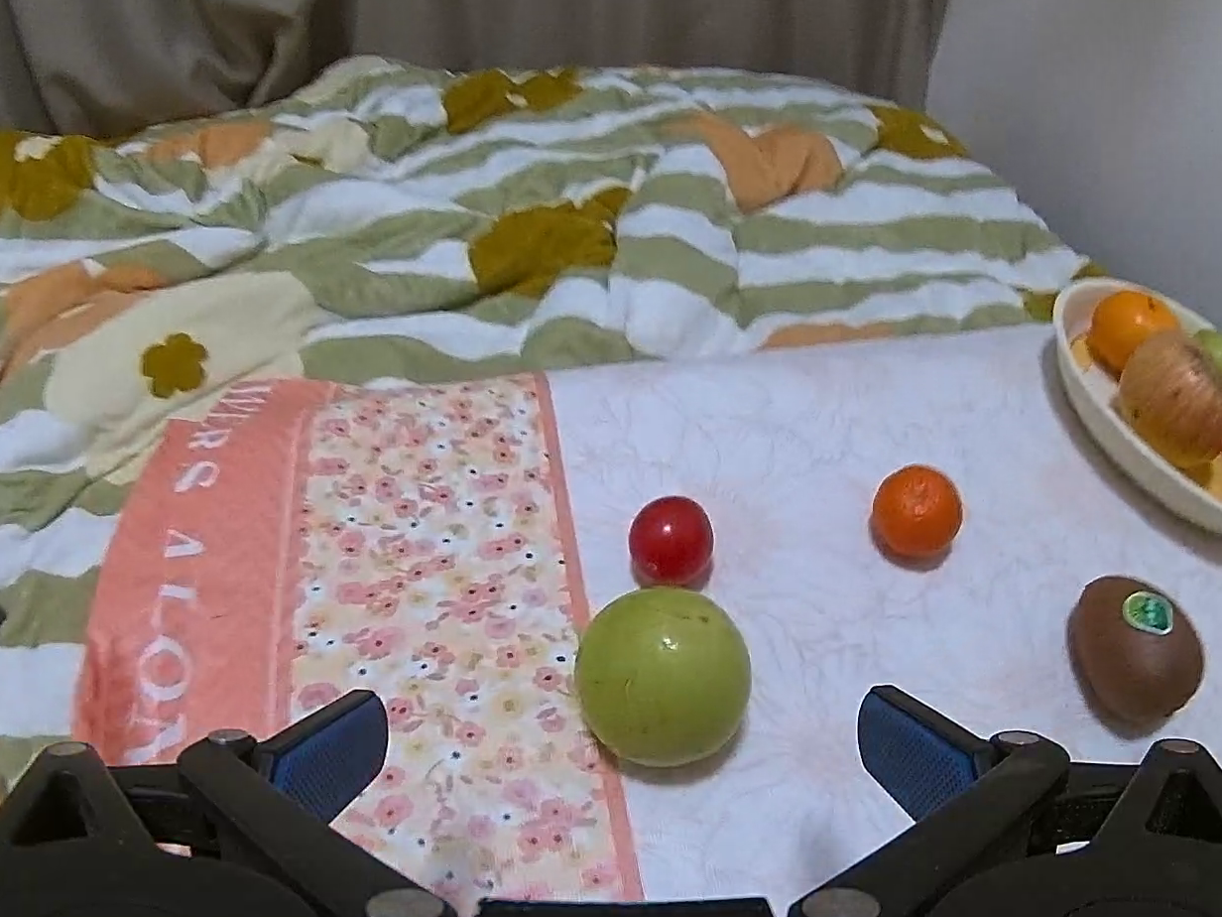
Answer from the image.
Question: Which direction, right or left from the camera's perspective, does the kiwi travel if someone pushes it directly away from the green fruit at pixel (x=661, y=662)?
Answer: right

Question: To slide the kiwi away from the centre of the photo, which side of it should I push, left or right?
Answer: left

